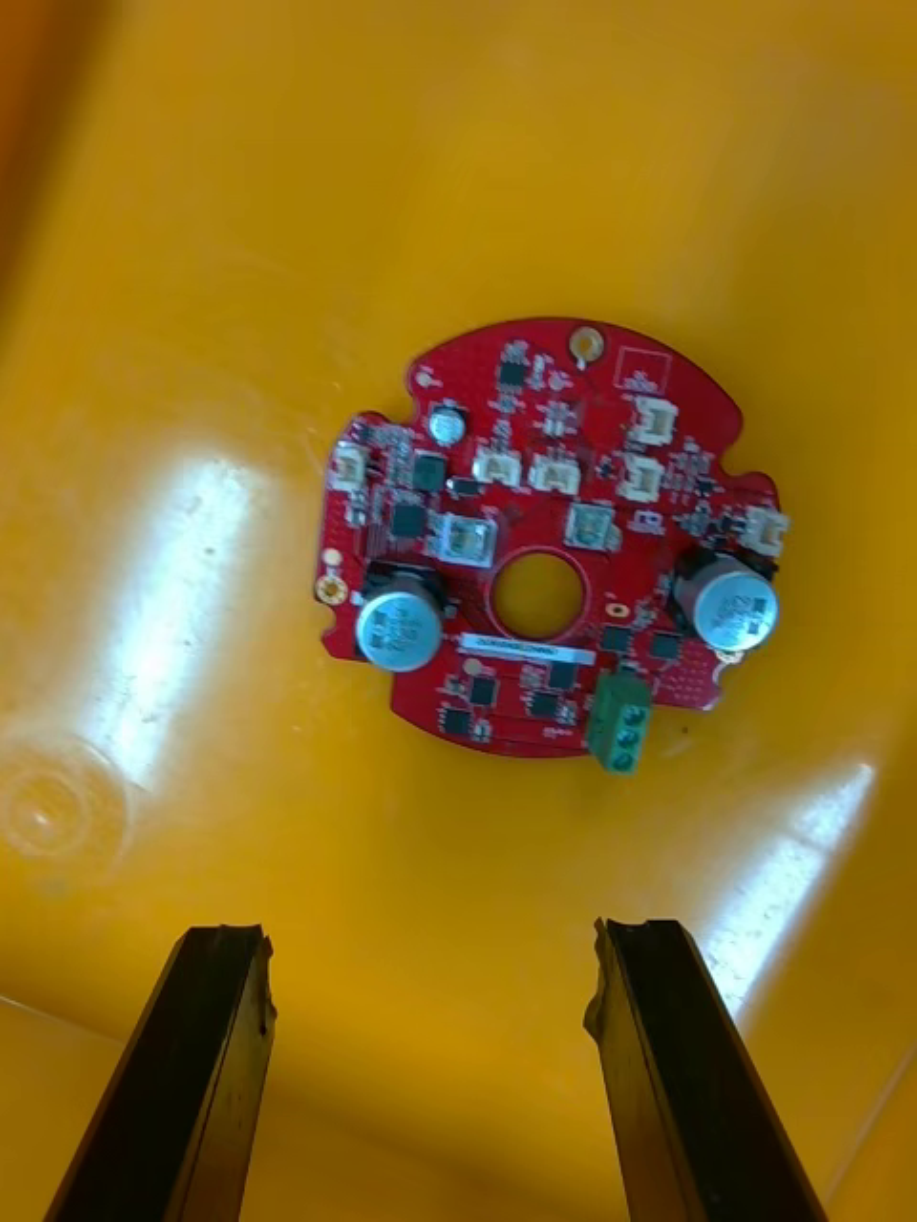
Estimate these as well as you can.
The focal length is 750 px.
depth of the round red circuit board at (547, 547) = 0.15 m
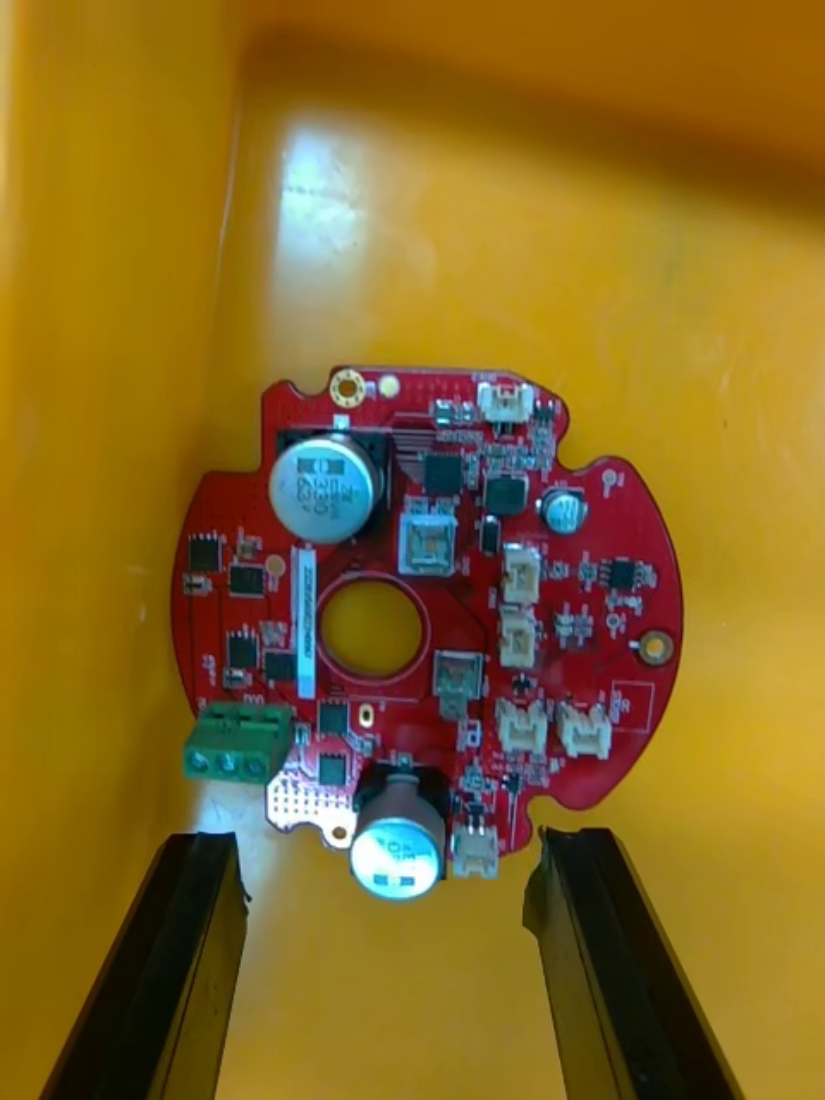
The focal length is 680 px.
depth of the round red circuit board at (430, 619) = 0.12 m
